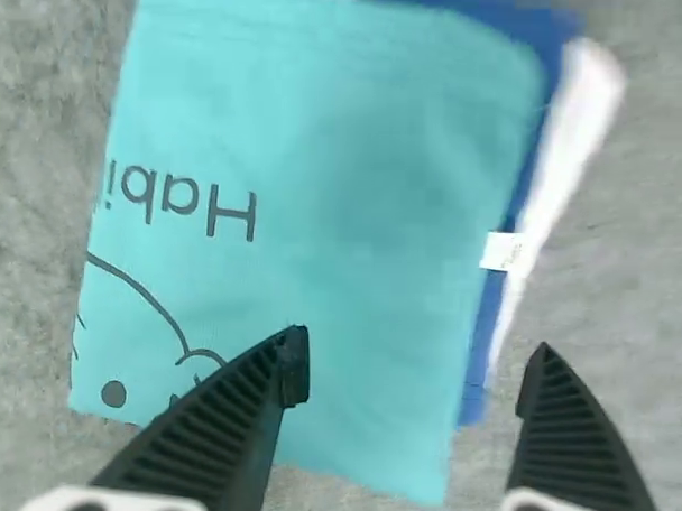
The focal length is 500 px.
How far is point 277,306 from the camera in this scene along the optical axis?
18.2 centimetres

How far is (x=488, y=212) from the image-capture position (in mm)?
164

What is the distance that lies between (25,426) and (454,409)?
19.8 cm

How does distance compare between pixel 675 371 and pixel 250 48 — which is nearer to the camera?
pixel 250 48

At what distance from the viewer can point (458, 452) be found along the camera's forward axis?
0.866ft

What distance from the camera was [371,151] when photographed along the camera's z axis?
164mm

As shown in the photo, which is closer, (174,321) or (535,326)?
(174,321)

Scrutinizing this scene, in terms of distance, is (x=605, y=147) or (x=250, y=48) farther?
(x=605, y=147)

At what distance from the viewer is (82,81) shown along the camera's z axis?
204 millimetres

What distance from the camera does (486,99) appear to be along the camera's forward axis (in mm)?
156

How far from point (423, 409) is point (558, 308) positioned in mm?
108

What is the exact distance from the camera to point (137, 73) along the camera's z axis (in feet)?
0.558

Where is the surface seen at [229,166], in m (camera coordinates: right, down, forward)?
(-0.038, -0.030, 0.171)

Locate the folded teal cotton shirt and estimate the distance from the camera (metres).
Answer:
(335,193), 0.169 metres

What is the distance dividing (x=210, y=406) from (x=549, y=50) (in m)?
0.140

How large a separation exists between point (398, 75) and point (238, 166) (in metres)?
0.060

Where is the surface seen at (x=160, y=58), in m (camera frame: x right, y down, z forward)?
(-0.059, -0.064, 0.167)

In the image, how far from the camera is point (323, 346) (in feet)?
0.599
